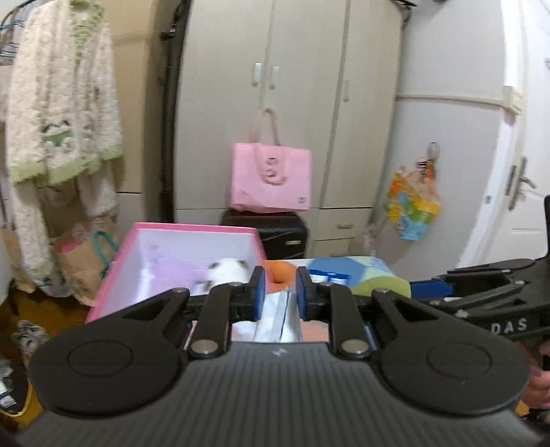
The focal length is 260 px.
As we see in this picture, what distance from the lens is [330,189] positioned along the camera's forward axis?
1.288 metres

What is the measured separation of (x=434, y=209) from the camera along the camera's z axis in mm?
923

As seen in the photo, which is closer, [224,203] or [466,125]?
[466,125]

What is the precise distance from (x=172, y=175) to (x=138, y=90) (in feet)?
1.408

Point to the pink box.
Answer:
(137,240)

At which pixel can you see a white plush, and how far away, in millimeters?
(228, 268), 388 millimeters

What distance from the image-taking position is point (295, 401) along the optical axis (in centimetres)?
4.0

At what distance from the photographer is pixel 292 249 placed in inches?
41.48

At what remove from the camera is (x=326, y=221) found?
4.466 feet

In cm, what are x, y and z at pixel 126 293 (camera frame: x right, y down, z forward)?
(-21.8, 11.6, 30.8)

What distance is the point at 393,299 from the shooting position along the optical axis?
3.40 inches

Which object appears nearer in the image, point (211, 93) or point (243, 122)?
point (211, 93)

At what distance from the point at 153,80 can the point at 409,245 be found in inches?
58.12

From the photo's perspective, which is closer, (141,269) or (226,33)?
(141,269)

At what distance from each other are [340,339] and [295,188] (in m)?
1.004

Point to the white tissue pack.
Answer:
(276, 317)

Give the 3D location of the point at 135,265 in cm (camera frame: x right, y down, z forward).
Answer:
(-23.1, 8.6, 36.3)

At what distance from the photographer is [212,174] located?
3.527 ft

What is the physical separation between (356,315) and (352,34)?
1.309 m

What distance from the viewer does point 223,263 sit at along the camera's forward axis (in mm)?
395
